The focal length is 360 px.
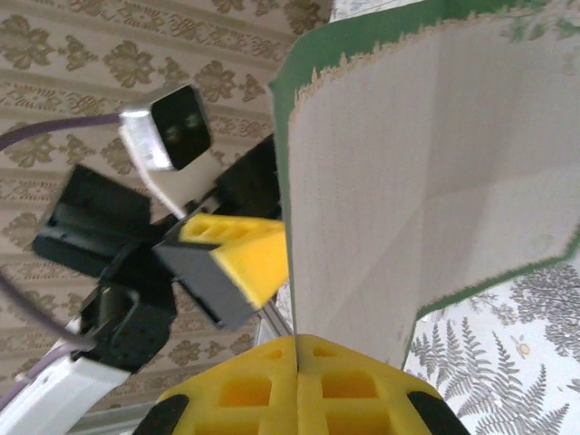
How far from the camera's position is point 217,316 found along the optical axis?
18.0cm

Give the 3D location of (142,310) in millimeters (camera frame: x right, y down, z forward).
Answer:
(-112, 69, 262)

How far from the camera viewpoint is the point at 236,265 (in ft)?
0.495

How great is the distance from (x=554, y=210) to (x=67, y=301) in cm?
71.7

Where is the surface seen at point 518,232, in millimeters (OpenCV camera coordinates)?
(120, 8, 186)

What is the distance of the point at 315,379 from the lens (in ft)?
0.223

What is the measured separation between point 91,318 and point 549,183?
12.87 inches

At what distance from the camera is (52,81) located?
51.0 centimetres

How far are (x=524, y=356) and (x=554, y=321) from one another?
4.1cm

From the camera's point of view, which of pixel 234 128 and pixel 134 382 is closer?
pixel 234 128

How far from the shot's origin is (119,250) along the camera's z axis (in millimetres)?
249

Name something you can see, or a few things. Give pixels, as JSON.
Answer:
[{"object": "letter", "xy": [426, 200]}]

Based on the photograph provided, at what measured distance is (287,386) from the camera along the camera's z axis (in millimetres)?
65

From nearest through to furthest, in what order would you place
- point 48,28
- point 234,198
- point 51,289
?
point 234,198
point 48,28
point 51,289

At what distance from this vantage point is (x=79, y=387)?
28.3 cm

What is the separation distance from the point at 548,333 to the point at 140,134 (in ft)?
1.054

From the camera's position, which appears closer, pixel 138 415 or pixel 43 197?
pixel 43 197

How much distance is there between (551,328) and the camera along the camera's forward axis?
26.9cm
